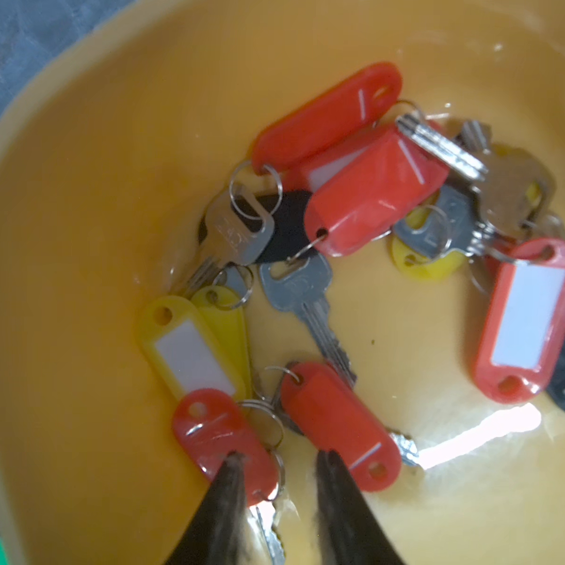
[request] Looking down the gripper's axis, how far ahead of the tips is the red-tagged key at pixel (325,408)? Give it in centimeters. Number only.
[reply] 1.6
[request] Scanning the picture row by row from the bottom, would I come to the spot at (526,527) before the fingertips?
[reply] yes
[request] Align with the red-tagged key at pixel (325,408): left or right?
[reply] right
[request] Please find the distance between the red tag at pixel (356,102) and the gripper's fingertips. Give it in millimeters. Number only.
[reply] 103
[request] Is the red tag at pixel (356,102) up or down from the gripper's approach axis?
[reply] up
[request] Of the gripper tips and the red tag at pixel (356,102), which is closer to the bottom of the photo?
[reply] the gripper tips
